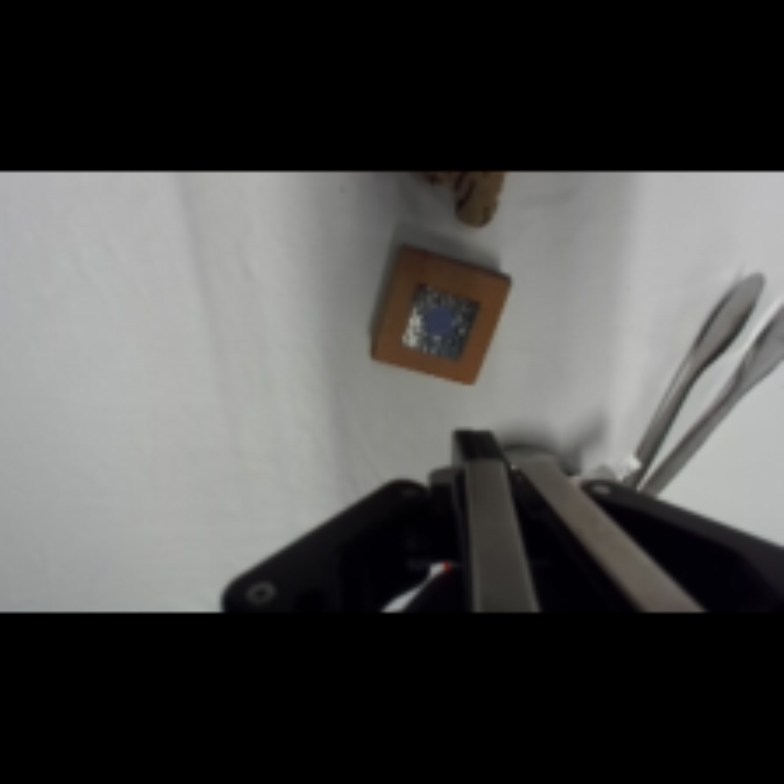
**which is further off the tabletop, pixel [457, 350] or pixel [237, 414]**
Pixel [457, 350].

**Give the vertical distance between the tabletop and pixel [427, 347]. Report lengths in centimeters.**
3.7 cm.

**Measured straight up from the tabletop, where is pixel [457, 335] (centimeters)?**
3.6 cm.

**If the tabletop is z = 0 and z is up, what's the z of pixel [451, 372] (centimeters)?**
3.7 cm.

